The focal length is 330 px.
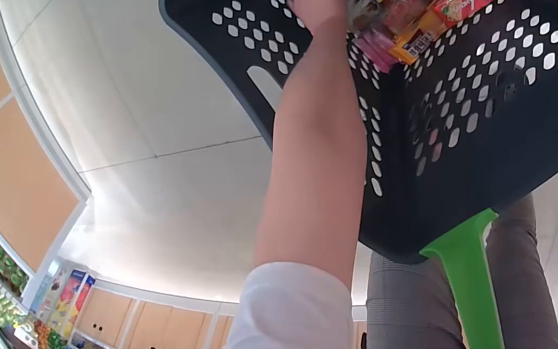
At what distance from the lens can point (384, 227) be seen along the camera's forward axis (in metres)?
0.393

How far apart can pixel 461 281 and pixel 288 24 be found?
1.523ft

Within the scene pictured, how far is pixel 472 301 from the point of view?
0.262 metres

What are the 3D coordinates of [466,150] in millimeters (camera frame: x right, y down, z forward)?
(219, -25, 343)

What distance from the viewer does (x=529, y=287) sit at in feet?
1.577

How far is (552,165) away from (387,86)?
0.392 meters

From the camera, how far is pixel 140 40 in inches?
38.91

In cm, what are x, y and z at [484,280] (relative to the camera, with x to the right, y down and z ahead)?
(19.0, 11.2, 26.4)

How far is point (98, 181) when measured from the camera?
1714mm

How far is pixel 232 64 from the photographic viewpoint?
387 mm

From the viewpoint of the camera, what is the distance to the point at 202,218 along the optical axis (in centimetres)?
155.2

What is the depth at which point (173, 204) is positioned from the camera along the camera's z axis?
1548 mm

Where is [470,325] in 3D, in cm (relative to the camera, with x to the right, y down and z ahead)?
(16.8, 15.3, 25.3)

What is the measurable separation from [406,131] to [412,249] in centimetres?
20.8

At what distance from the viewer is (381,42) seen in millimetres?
563
